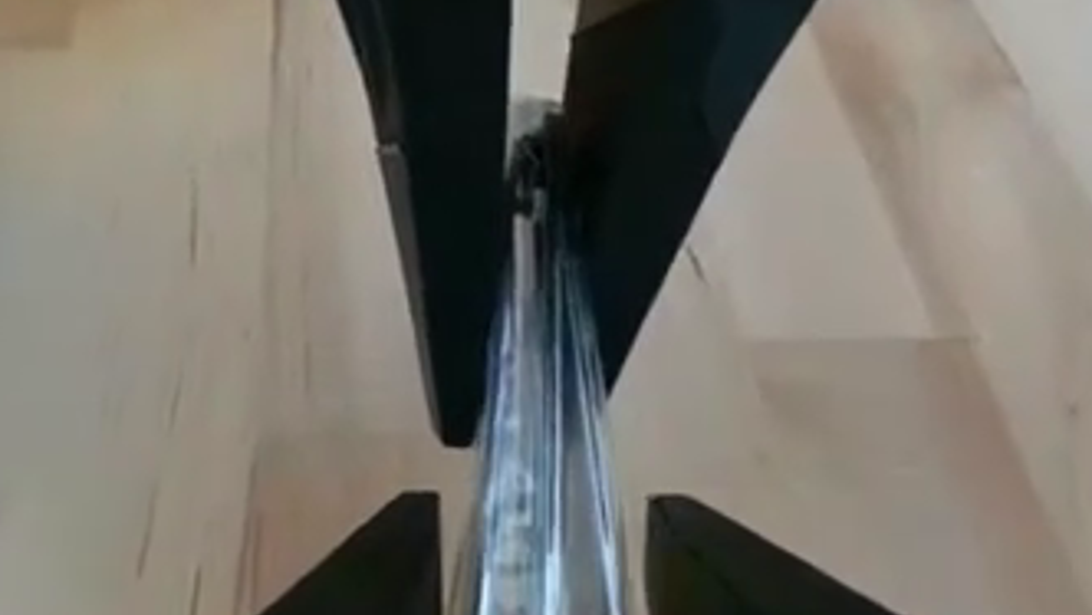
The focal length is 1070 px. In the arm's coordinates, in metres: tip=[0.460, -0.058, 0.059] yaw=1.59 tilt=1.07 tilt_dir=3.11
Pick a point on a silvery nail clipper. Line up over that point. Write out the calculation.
Silvery nail clipper: at (537, 521)
Going straight down, the gripper lands at: (551, 550)
Error right in the picture: about -0.002 m
Error up in the picture: about -0.002 m
Picture right, in the arm's axes = (cos(yaw), sin(yaw)) = (cos(1.59), sin(1.59)) = (-0.019, 1.000)
Picture up, in the arm's axes = (-sin(yaw), cos(yaw)) = (-1.000, -0.019)
Move = error right * picture right + error up * picture up = -0.002 * (-0.019, 1.000) + (-0.002) * (-1.000, -0.019) = (0.002, -0.002) m
New position = tip + move = (0.460, -0.058) + (0.002, -0.002) = (0.462, -0.060) m
Distance to move = sqrt(0.002^2 + (-0.002)^2) = 0.003 m
Lined up before moving (within 0.02 m)? 0.003 < 0.02, so yes
